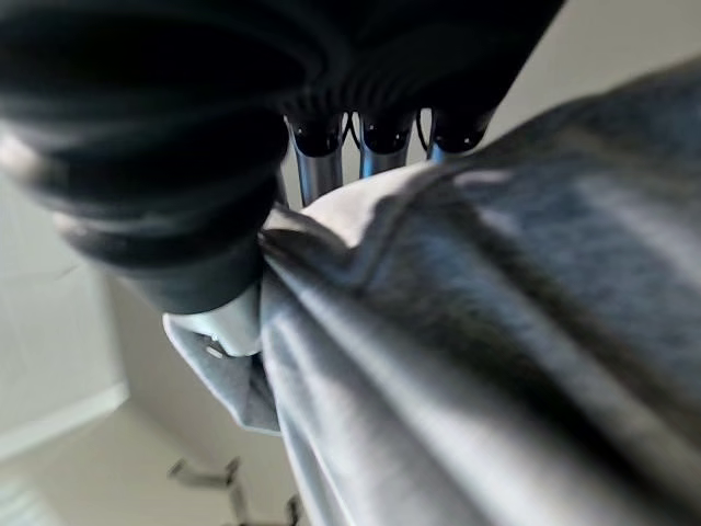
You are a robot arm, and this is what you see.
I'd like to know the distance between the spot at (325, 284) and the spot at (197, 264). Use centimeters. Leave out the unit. 2.9
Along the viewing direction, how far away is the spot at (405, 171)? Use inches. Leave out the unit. 3.8
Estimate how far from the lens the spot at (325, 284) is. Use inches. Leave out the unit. 3.3
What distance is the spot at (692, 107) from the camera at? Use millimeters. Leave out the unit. 70
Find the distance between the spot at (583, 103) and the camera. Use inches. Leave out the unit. 3.2
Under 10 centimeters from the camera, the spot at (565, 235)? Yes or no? yes
